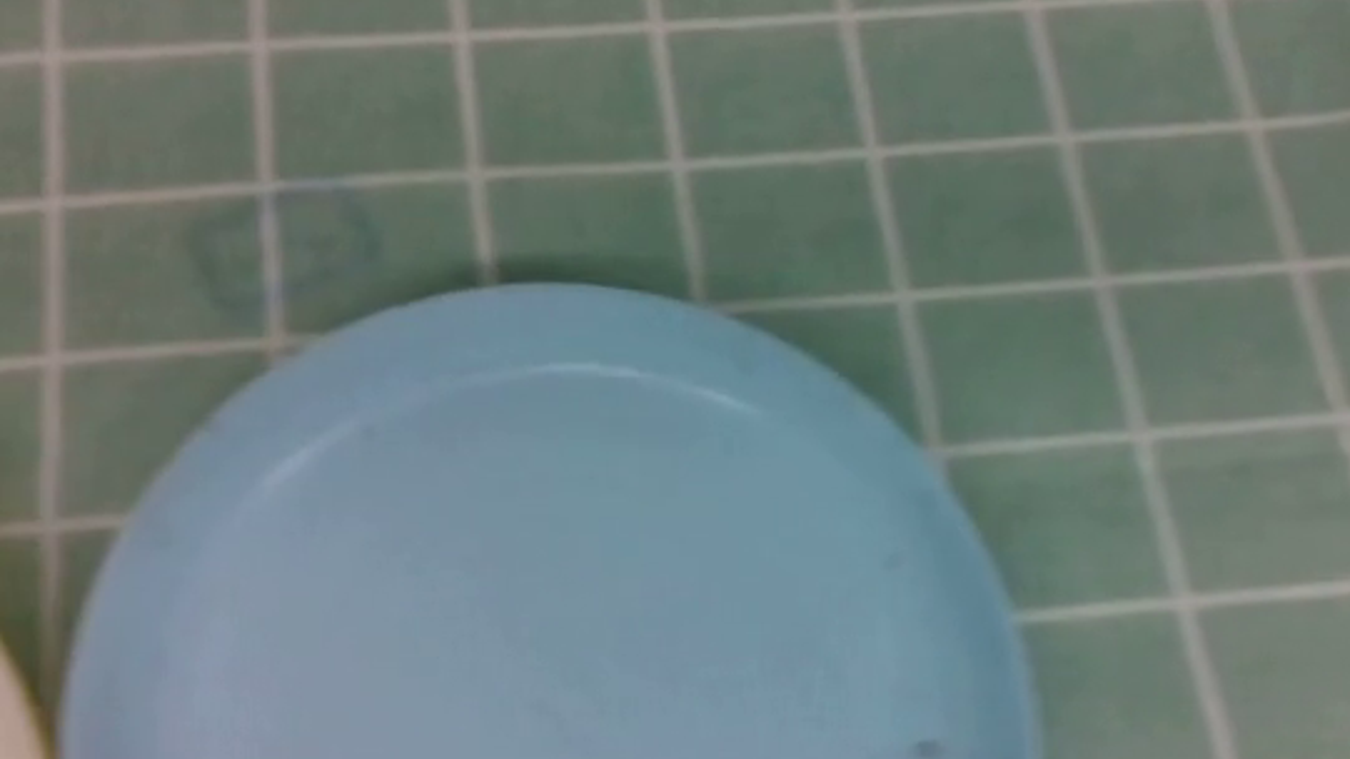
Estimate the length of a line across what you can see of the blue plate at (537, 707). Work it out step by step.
Actual size ≈ 19.7 cm
Edge pixels: (66, 691), (1029, 691)
Apparent size = 1029 − 66 = 963 px
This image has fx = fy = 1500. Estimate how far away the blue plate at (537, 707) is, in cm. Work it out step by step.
Depth = focal length × actual size / apparent size = 1500 × 19.7 / 963 = 30.7 cm
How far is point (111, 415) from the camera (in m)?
0.347
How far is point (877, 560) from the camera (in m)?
0.340
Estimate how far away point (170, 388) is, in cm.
35.0
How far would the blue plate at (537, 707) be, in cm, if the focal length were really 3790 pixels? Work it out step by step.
Depth = focal length × actual size / apparent size = 3790 × 19.7 / 963 = 77.5 cm
